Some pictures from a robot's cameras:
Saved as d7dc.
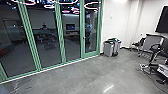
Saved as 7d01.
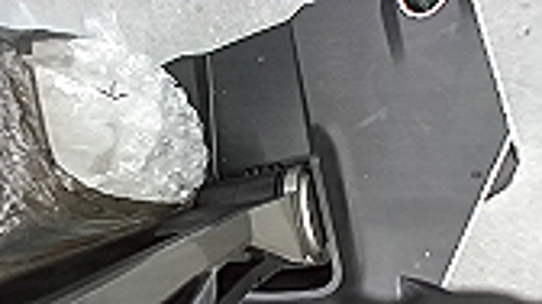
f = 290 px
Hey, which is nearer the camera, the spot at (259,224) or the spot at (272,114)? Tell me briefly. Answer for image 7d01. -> The spot at (259,224) is closer to the camera.
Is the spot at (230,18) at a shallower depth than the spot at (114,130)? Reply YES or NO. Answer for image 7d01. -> NO
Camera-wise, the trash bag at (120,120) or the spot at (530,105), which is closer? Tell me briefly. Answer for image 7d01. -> Going with the trash bag at (120,120).
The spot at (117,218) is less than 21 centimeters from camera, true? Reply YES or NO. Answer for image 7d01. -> NO
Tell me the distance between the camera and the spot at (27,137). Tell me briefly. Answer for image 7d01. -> Depth: 25.6 centimeters.
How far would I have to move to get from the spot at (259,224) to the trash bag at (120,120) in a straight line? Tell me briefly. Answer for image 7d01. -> I get 17.7 centimeters.
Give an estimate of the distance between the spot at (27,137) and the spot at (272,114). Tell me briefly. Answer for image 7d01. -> Just about 37.1 centimeters.
